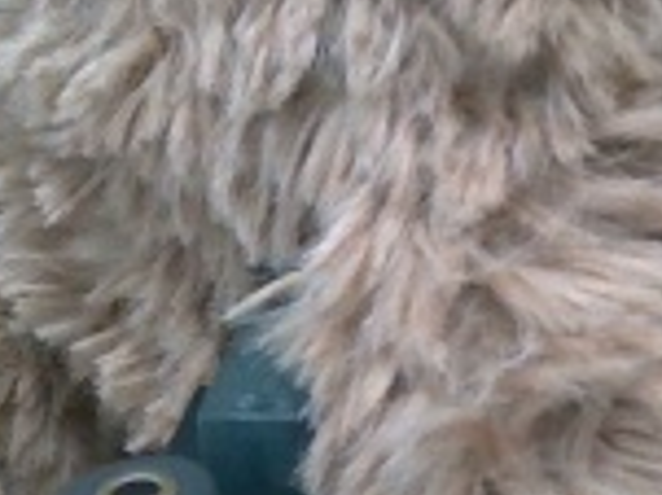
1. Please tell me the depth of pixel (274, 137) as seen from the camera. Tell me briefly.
Around 87 mm.
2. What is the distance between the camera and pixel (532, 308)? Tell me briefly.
Around 72 mm.
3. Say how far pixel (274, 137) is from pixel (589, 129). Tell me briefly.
approx 28 mm
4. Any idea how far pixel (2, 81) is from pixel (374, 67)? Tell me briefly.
Close to 42 mm.
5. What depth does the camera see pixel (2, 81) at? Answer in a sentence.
The depth is 102 mm.
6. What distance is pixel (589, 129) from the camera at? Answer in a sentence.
It's 78 mm away.
